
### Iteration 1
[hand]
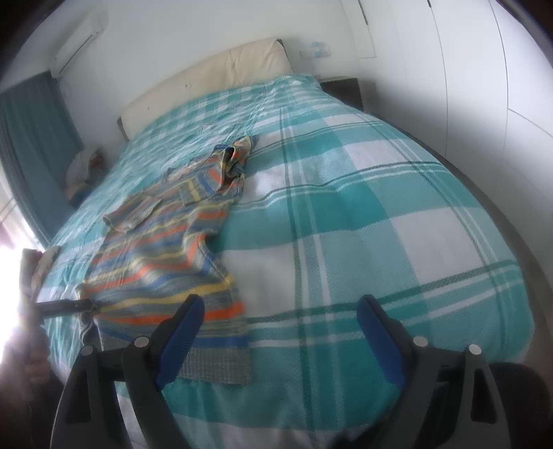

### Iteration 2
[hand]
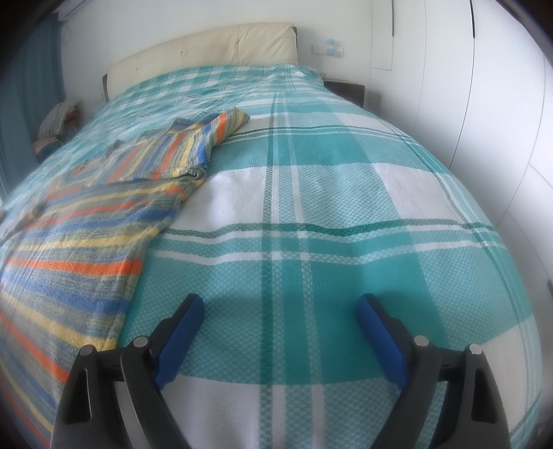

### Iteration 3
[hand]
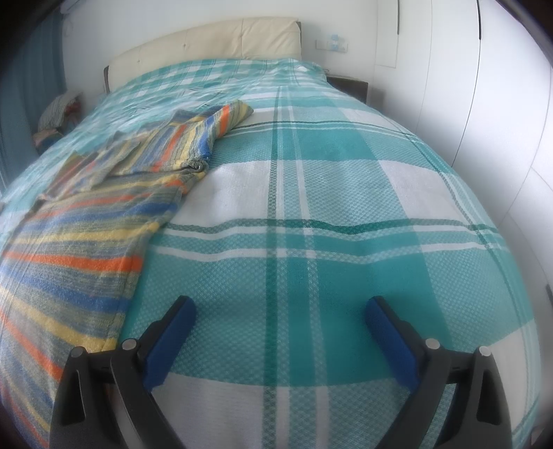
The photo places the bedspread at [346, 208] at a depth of six inches.
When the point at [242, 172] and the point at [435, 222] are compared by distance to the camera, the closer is the point at [435, 222].
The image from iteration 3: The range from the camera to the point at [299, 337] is three inches.
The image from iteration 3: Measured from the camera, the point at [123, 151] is ten inches away.
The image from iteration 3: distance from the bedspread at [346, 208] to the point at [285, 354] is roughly four inches
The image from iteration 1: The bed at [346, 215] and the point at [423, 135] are fifty inches apart.
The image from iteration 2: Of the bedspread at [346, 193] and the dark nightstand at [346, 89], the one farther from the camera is the dark nightstand.
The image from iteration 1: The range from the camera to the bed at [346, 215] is eight inches.
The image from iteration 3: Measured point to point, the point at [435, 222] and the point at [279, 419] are six inches apart.
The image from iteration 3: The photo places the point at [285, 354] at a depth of three inches.
